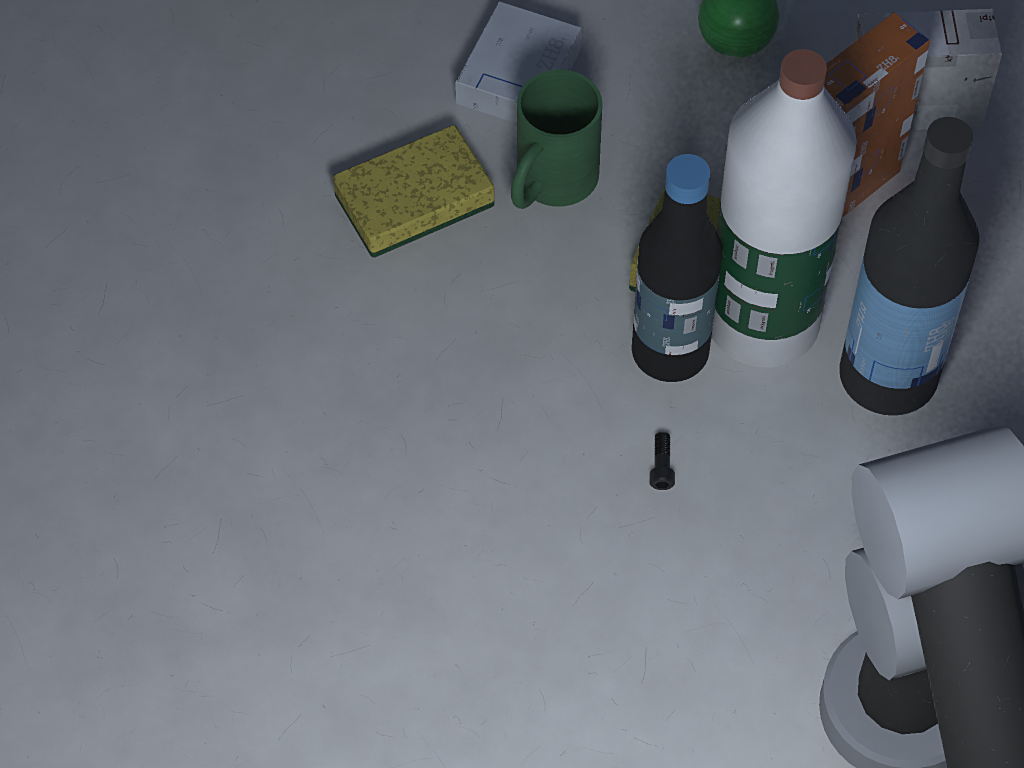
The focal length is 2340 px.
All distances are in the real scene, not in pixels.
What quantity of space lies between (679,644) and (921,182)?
0.373m

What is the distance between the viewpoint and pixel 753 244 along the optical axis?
166.0cm

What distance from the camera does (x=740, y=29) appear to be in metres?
1.896

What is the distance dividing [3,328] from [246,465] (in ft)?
0.755

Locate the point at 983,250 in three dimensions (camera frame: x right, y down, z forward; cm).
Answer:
(37.2, -10.5, 184.6)

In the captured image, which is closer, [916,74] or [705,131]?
[916,74]

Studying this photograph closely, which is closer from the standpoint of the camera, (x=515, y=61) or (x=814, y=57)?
(x=814, y=57)

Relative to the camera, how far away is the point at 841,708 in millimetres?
1611

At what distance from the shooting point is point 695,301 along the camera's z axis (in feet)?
5.552

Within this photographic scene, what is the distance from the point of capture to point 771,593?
5.559 feet

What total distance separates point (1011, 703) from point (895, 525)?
13.9cm

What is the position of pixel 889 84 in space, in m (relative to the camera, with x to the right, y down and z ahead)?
(0.281, -0.223, 1.744)

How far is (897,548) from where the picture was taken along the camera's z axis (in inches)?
54.53

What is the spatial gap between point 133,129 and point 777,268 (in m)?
0.567

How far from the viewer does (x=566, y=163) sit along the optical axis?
182.1cm

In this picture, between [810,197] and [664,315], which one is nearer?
[810,197]

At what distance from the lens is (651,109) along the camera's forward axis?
191.9 centimetres
